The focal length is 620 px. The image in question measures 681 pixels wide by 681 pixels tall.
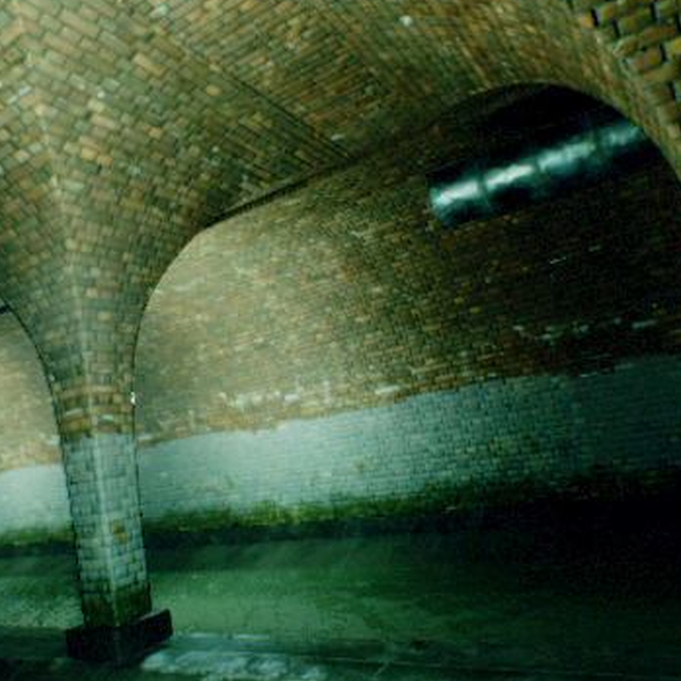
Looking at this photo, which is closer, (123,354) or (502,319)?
(123,354)

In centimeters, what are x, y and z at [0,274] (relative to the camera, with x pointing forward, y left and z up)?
(529, 306, 59)

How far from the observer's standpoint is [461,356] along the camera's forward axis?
8.87 meters

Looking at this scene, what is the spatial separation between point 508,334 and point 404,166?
2.83 metres

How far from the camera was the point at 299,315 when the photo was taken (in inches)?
380

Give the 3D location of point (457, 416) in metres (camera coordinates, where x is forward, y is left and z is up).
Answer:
(8.89, -1.56, -1.06)

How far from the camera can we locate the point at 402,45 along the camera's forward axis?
4809mm

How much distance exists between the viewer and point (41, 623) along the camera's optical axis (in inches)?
312

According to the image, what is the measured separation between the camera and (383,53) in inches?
195

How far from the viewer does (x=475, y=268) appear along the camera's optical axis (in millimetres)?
8507

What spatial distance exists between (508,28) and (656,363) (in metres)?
5.15

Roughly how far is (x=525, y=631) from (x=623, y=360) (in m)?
3.68

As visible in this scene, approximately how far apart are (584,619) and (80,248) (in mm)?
5521

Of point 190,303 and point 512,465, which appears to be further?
point 190,303

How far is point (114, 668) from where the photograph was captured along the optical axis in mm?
4656

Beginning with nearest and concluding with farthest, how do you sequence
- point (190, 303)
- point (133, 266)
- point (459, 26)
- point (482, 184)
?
point (459, 26) → point (133, 266) → point (482, 184) → point (190, 303)

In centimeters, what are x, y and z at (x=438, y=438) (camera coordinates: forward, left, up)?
(900, -132, -138)

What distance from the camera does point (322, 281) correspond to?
9.21 metres

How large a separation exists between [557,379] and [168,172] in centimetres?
554

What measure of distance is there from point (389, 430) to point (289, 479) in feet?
6.35

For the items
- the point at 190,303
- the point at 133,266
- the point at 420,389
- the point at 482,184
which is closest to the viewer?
the point at 133,266

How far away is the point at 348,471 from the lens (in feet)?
31.5

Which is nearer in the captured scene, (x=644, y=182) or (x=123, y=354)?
(x=123, y=354)
